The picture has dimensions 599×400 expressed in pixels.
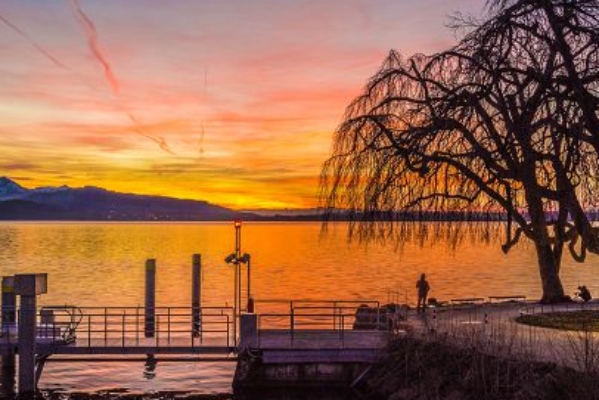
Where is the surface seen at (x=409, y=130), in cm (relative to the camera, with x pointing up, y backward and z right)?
(230, -2864, 364)

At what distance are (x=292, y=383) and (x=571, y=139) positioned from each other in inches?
479

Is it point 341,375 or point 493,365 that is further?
point 341,375

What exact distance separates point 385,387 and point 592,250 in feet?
31.0

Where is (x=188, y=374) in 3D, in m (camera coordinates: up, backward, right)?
(-7.27, -36.28, -4.65)

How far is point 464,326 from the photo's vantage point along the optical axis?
27500 mm

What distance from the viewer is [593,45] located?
27.8 meters

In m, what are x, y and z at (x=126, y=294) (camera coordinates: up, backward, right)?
(-7.92, -72.92, -14.55)

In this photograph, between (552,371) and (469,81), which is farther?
(469,81)

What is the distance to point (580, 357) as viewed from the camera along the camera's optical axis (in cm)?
2294

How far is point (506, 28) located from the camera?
2774 centimetres

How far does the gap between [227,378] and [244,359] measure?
5.29 metres

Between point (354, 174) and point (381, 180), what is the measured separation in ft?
3.21

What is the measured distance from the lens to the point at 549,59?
27.5 metres

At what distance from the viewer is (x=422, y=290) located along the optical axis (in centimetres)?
3781

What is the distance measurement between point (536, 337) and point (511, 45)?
9.42 metres

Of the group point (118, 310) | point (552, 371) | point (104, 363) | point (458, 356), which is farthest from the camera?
point (118, 310)

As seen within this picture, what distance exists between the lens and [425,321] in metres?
29.9

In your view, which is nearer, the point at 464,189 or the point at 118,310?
the point at 464,189

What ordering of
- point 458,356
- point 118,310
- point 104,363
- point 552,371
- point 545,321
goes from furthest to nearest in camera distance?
point 118,310 → point 104,363 → point 545,321 → point 458,356 → point 552,371

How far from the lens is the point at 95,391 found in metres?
31.9

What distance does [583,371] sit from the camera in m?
20.8

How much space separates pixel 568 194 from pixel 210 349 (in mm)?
13342
